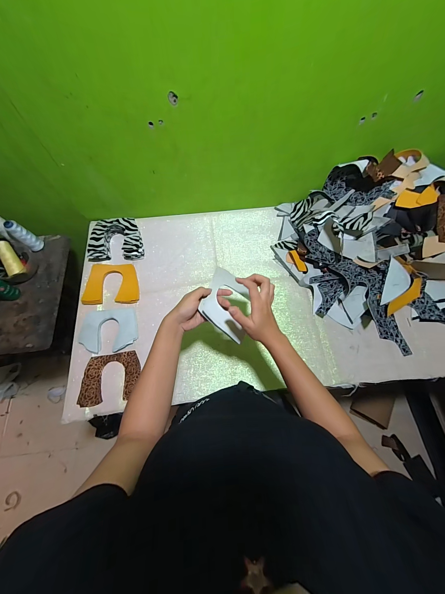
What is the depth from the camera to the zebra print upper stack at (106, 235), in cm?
70.5
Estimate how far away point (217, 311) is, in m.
0.450
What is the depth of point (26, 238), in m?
0.661
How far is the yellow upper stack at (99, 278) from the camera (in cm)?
66.2
